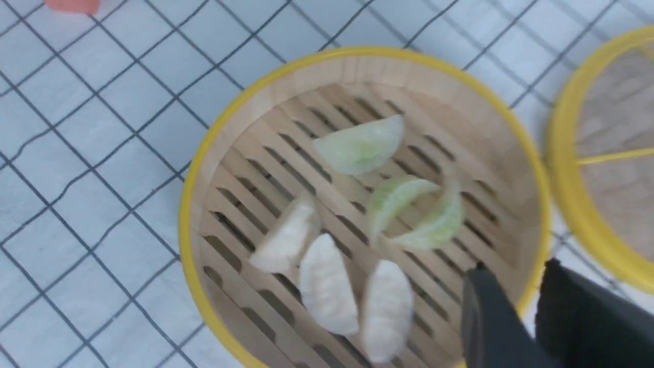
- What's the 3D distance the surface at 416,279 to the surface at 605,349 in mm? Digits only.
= 220
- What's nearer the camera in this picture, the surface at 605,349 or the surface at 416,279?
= surface at 605,349
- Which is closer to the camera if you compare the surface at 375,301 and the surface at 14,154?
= surface at 375,301
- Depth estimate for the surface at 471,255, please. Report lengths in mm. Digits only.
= 306
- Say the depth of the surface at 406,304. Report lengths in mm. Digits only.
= 291
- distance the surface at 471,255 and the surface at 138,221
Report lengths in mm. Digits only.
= 234
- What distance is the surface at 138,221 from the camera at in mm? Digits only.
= 335
